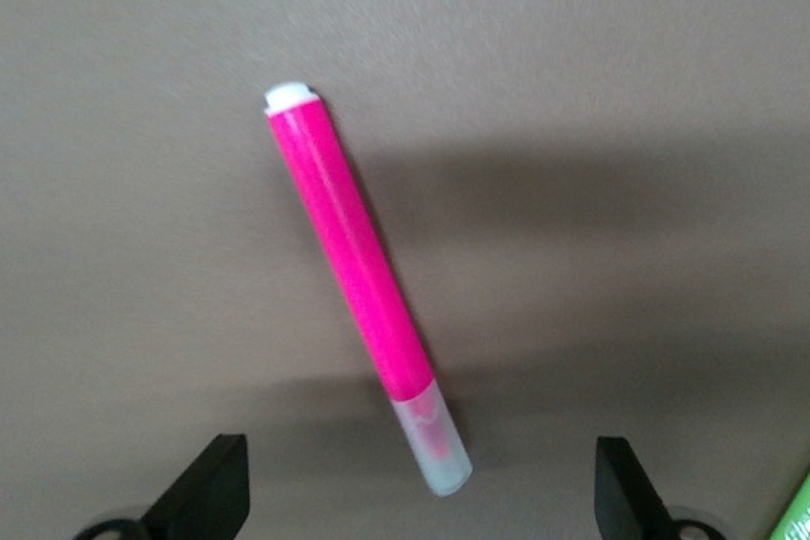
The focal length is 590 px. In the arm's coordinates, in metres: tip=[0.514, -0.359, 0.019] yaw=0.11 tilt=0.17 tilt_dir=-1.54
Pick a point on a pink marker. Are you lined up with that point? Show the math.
Pink marker: pixel (298, 117)
Spot straight below the gripper: (428, 408)
Offset right in the picture ≈ -0.032 m
Offset up in the picture ≈ 0.091 m
Picture right, in the arm's axes = (cos(yaw), sin(yaw)) = (cos(0.11), sin(0.11)) = (0.994, 0.110)
Picture up, in the arm's axes = (-sin(yaw), cos(yaw)) = (-0.110, 0.994)
Move = offset right × picture right + offset up × picture up = -0.032 × (0.994, 0.110) + 0.091 × (-0.110, 0.994) = (-0.042, 0.087) m
New position = tip + move = (0.514, -0.359) + (-0.042, 0.087) = (0.472, -0.272) m
Distance to move = √((-0.042)² + 0.087²) = 0.097 m
Lined up (within 0.02 m)? 0.097 ≥ 0.02, so no
